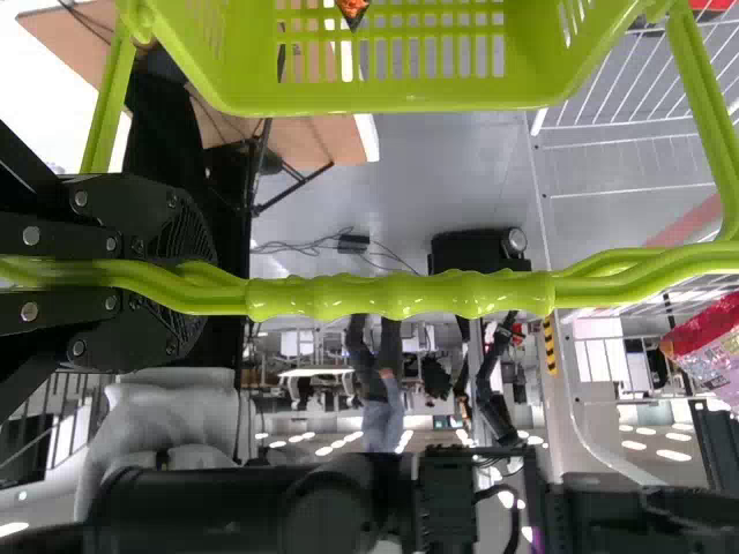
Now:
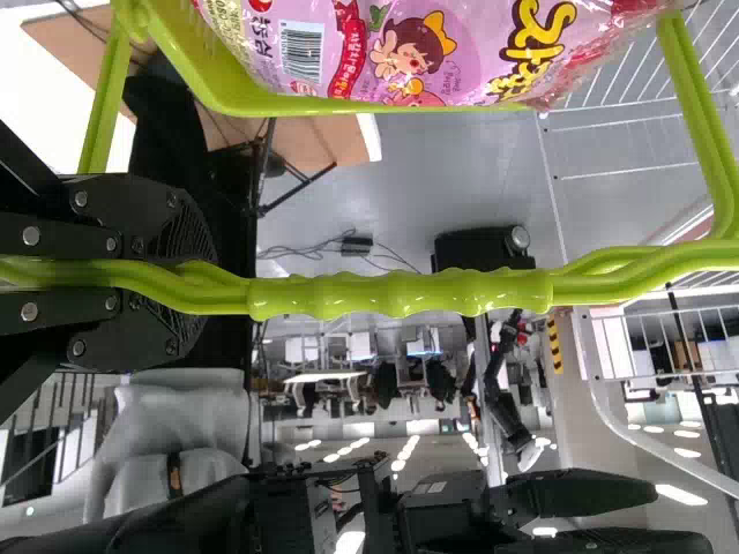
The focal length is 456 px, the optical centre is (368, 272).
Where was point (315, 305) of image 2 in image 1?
moved
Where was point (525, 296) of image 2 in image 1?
moved
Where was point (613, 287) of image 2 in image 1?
moved
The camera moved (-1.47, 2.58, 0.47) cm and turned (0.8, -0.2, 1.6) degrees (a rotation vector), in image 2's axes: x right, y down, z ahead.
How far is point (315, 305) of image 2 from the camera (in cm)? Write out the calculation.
In image 1: it moved, so can't triangulate
Estimated depth ≈ 15.6 cm
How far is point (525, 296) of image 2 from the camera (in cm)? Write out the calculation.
In image 1: it moved, so can't triangulate
Estimated depth ≈ 15.4 cm
